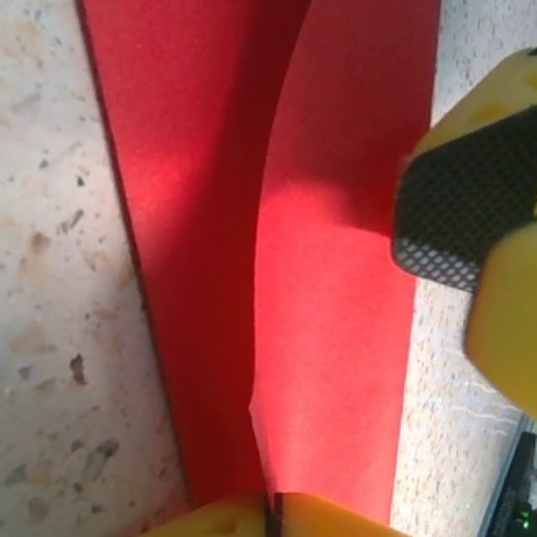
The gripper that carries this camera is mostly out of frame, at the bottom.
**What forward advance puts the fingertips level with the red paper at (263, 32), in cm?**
Roughly 2.3 centimeters.

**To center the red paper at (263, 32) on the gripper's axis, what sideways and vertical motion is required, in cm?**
Left 0.2 centimeters, up 6.5 centimeters.

